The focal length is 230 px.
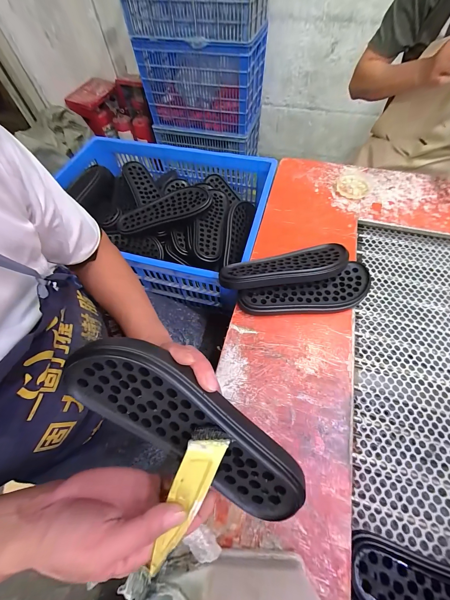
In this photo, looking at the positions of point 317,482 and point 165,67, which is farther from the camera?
point 165,67

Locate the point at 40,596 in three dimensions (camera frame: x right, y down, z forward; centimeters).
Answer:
(-63.1, 101.5, 79.6)

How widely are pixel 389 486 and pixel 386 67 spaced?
105.7cm

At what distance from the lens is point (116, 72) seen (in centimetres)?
192.3

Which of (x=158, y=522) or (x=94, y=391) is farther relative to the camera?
(x=94, y=391)

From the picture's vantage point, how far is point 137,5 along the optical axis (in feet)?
4.421

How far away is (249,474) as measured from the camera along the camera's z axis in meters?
0.235

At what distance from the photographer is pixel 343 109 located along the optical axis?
163.0 cm

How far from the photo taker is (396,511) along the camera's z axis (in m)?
0.354

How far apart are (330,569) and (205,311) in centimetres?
58.5

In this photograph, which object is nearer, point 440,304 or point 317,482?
point 317,482

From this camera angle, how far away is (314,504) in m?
0.325

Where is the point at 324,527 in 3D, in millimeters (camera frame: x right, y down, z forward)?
(135, 308, 315)

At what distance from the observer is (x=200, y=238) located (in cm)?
64.6

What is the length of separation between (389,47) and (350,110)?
1201mm

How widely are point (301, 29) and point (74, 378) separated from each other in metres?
2.171

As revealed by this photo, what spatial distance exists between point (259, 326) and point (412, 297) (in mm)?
374

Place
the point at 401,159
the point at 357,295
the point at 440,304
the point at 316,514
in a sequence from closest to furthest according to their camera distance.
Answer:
the point at 316,514 < the point at 357,295 < the point at 440,304 < the point at 401,159

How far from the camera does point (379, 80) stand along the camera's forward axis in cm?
67.4

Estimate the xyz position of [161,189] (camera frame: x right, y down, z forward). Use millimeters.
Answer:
(-211, -367, 771)

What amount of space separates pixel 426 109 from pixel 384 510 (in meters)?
1.063

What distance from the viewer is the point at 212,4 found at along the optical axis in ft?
4.013

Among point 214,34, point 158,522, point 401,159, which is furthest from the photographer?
point 214,34
